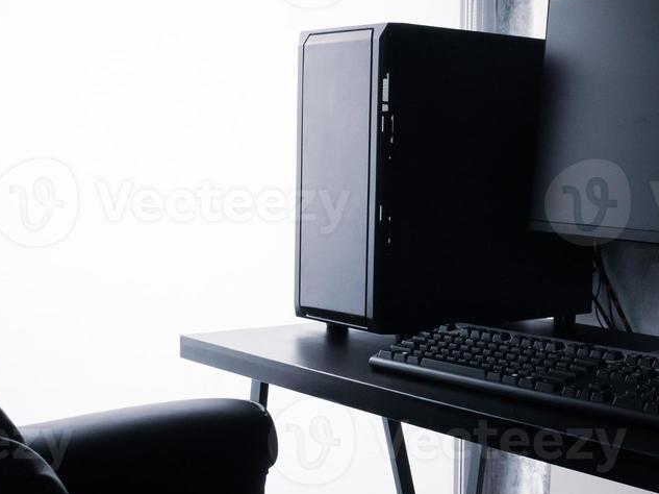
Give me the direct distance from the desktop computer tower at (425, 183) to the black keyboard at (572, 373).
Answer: roughly 0.41 m
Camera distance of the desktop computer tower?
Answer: The depth is 1.62 m.
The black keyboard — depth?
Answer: About 1.29 m.
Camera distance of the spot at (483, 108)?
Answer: About 1.67 m from the camera.
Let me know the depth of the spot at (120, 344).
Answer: It's about 1.87 m away.
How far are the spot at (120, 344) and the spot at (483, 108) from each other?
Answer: Looks like 0.64 m.
